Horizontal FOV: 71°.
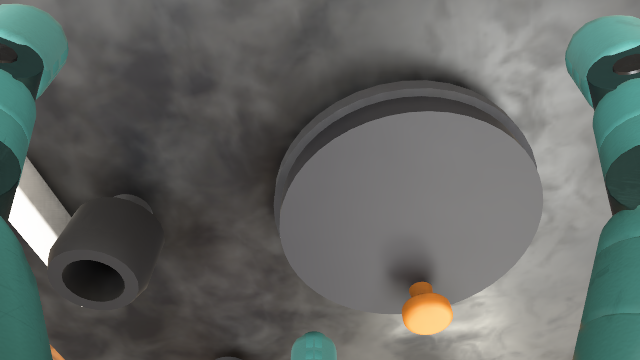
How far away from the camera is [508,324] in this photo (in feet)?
1.37

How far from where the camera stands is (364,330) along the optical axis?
1.374 ft

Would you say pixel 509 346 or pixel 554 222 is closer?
pixel 554 222

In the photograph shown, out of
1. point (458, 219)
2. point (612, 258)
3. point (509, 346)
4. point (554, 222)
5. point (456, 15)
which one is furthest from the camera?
point (509, 346)

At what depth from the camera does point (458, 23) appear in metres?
0.26

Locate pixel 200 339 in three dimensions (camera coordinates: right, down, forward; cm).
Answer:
(-11.2, 15.0, 42.1)

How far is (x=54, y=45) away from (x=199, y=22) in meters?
0.16

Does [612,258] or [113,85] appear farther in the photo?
[113,85]

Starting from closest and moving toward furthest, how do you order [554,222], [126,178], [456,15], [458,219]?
[456,15], [458,219], [126,178], [554,222]

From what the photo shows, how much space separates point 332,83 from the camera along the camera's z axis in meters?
0.28

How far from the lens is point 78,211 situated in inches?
11.11

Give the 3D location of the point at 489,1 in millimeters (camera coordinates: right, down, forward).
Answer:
(96, -101, 254)

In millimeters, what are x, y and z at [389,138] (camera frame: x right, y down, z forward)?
(39, -24, 255)

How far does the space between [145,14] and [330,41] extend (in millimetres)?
106

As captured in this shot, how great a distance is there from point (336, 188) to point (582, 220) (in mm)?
209

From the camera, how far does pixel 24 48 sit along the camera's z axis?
98mm

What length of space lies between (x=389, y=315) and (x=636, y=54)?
34.6 centimetres

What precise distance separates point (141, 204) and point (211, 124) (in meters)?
0.08

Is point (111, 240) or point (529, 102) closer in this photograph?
point (111, 240)

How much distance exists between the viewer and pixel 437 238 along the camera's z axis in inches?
11.77

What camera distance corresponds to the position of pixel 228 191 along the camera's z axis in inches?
12.80

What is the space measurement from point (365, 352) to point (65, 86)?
0.34 metres

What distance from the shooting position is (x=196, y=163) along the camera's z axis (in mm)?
311
